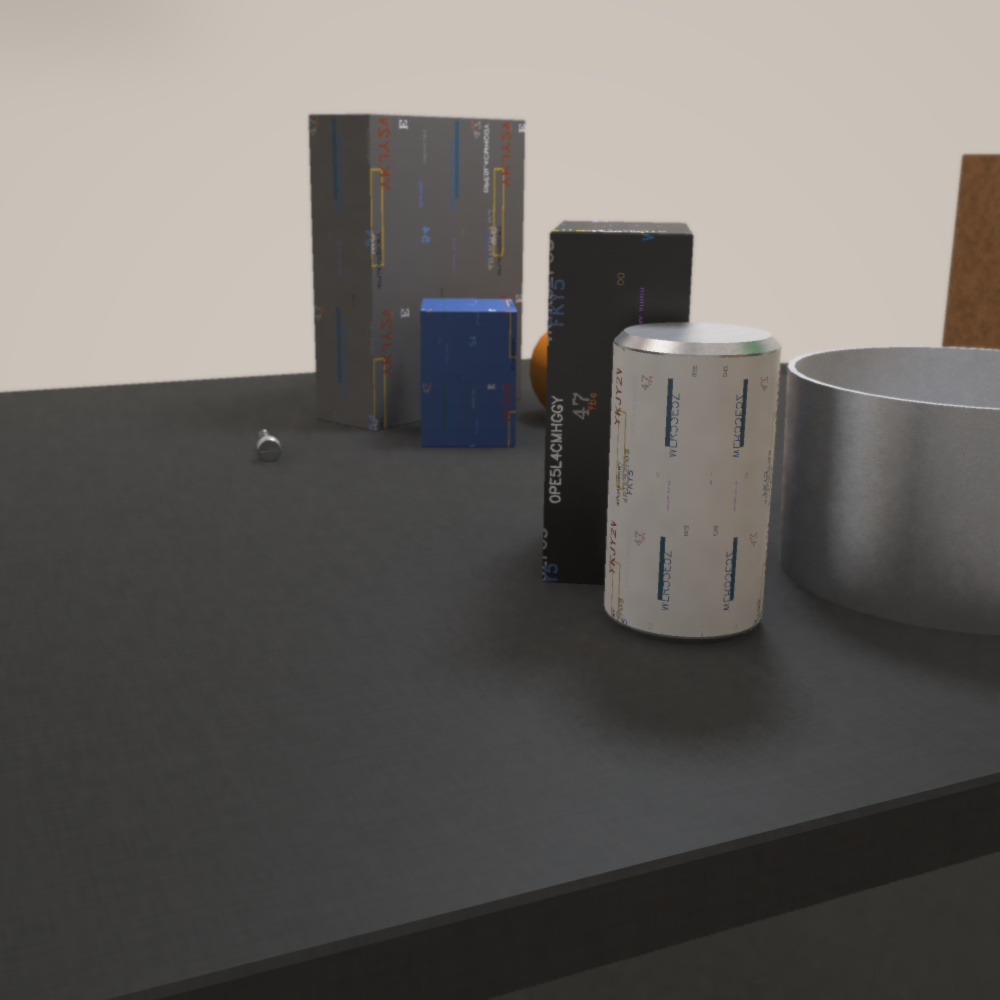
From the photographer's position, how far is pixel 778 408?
0.974 meters

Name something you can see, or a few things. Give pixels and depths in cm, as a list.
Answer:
- box (405, 247): 86.7 cm
- bolt (268, 447): 78.6 cm

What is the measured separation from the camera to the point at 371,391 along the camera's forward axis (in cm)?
87.1

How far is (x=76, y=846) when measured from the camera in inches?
13.96

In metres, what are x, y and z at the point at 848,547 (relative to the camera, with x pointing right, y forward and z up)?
(0.151, 0.542, -0.021)

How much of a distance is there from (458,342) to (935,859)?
498mm

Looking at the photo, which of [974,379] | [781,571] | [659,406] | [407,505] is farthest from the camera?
[407,505]

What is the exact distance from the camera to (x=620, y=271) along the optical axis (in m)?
0.534

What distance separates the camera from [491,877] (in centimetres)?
34.2

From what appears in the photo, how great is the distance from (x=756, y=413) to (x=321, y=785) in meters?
0.217

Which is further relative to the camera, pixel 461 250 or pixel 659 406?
pixel 461 250

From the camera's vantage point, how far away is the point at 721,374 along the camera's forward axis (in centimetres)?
47.1

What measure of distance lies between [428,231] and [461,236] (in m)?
0.035

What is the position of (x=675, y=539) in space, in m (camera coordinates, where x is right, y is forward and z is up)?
(0.069, 0.490, -0.015)

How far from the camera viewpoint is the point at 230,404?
96.4 cm

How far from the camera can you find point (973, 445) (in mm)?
499

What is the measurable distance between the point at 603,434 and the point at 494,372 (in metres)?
0.277

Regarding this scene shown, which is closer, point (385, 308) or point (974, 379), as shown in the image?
point (974, 379)
